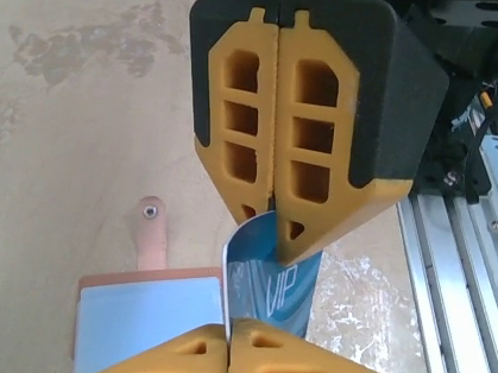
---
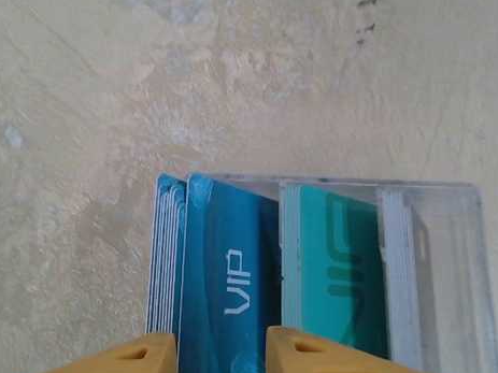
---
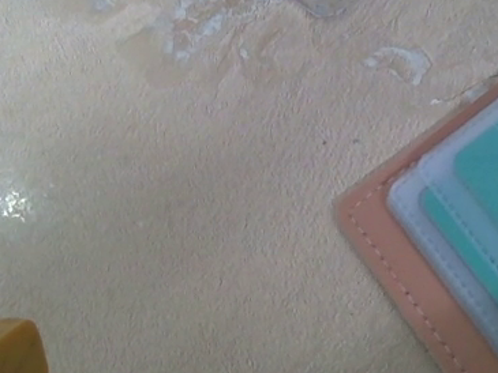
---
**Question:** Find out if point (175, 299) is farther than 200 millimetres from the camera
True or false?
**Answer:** false

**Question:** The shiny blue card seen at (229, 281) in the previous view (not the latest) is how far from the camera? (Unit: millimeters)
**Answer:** 134

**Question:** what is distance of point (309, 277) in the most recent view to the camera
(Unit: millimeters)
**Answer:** 121

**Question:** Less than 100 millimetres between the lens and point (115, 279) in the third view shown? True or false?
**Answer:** false

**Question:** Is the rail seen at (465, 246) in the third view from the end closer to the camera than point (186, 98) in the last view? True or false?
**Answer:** false

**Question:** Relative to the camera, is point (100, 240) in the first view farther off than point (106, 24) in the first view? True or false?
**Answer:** false

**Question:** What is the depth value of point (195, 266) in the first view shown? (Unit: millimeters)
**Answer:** 345

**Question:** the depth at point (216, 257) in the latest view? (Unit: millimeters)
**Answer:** 129

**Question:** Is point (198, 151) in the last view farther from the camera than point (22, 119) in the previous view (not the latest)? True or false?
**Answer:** false

